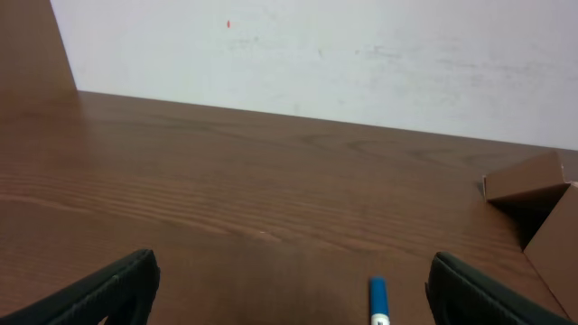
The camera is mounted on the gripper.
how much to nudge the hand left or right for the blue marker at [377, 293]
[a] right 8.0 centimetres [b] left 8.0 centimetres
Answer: a
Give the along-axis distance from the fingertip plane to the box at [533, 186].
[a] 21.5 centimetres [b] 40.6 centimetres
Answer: a
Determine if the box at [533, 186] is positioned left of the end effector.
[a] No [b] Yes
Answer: a
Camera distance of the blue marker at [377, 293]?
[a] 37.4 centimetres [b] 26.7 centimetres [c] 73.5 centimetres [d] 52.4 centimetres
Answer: b
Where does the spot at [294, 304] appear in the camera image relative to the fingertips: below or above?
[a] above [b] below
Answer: b
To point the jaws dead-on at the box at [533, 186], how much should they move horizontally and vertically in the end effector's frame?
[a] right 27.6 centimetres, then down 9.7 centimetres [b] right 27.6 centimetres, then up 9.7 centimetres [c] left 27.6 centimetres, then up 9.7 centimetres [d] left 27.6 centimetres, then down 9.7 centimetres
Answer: a
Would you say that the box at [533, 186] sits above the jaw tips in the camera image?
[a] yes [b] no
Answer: a
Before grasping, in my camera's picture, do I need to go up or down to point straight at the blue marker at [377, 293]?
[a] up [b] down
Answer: b
